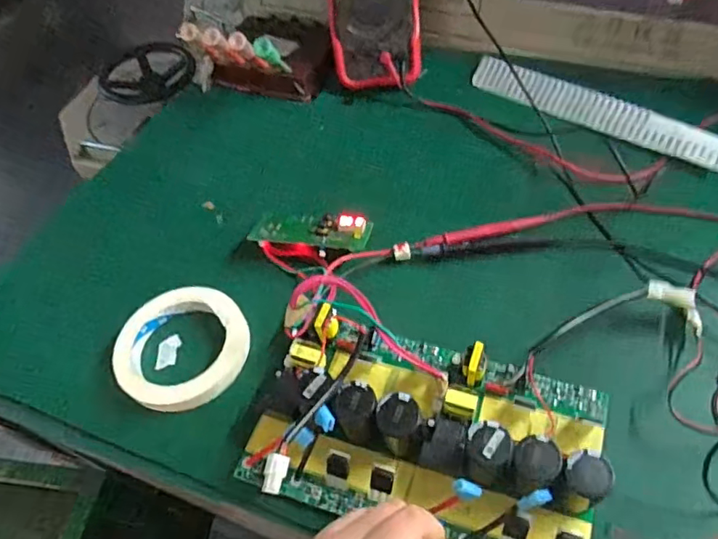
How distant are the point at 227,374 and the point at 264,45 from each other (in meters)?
0.339

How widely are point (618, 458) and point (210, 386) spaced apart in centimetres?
30.8

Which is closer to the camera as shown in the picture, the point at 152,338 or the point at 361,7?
the point at 152,338

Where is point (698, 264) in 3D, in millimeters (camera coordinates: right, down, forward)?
(289, -4, 437)

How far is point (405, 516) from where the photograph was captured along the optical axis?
302 millimetres

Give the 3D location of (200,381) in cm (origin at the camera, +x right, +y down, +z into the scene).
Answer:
(-12.1, 8.6, 42.8)

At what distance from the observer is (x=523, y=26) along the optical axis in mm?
601

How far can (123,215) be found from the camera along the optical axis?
0.522 meters

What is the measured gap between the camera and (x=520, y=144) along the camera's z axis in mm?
549

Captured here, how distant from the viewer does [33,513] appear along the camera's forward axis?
515 mm

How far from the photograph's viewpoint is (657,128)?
0.523 m

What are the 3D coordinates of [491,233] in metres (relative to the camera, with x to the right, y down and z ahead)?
(0.120, -0.033, 0.479)

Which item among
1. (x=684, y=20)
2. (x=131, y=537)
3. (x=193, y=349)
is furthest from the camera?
(x=131, y=537)

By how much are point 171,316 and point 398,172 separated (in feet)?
0.899

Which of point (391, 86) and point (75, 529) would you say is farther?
point (391, 86)

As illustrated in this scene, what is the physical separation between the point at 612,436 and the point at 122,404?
1.293 feet

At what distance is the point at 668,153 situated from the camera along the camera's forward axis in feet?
1.679

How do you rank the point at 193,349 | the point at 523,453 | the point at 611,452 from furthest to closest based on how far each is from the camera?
the point at 193,349, the point at 611,452, the point at 523,453

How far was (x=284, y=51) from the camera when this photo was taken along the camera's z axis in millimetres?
643

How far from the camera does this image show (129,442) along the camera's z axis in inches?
18.43

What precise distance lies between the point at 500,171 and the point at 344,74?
8.29 inches

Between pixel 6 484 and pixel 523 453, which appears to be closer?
pixel 523 453

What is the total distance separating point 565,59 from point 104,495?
710 mm
